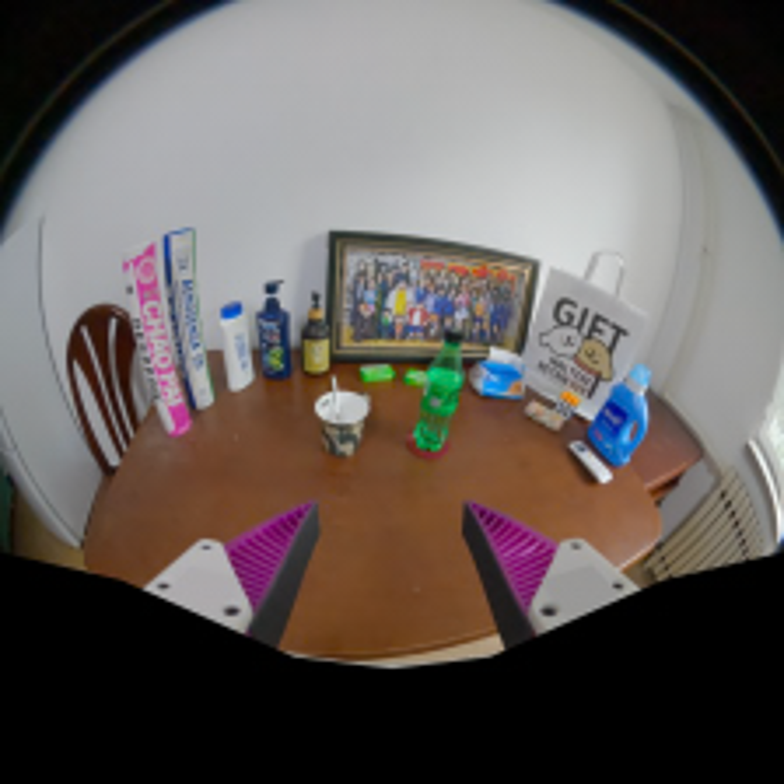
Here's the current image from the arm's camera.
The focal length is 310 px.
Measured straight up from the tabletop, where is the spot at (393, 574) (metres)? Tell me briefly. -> Its height is 0.000 m.
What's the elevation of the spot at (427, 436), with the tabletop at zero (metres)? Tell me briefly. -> It's 0.040 m up.
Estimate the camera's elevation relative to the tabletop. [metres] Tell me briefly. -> The camera is at 0.429 m.
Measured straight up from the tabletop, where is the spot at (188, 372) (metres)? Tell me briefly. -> Its height is 0.103 m.
